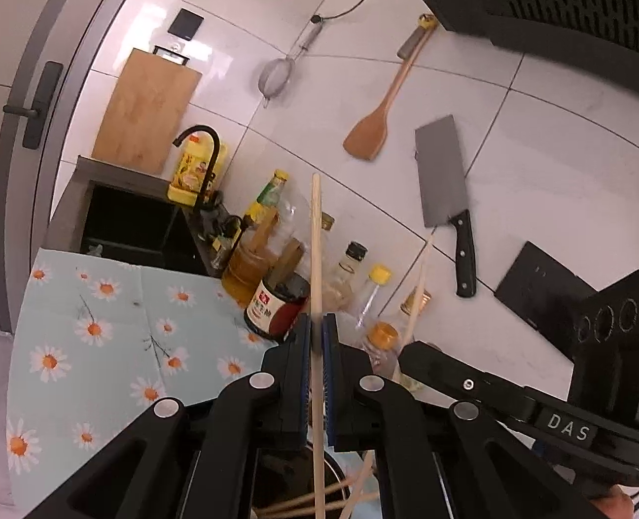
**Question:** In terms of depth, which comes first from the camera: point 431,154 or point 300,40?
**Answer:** Point 431,154.

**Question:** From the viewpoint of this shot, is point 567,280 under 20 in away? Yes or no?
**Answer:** Yes.

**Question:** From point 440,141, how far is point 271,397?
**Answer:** 19.1 in.

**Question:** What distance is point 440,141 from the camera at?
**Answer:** 17.6 in.

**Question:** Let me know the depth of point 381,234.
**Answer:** 20.8 in.

